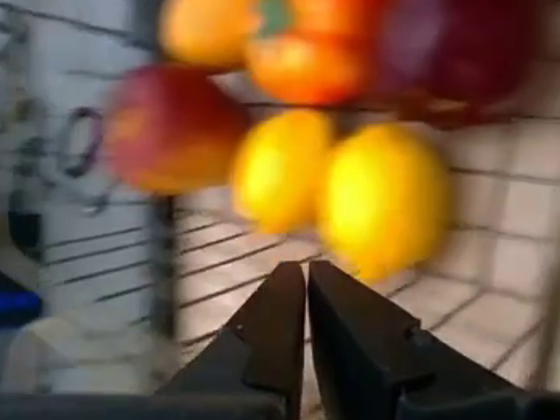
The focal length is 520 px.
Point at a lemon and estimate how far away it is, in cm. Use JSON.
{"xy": [383, 219], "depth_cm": 21.5}
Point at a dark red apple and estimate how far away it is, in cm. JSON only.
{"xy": [462, 24], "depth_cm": 18.5}
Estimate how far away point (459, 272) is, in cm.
23.5
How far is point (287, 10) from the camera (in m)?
0.236
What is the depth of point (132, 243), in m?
0.387
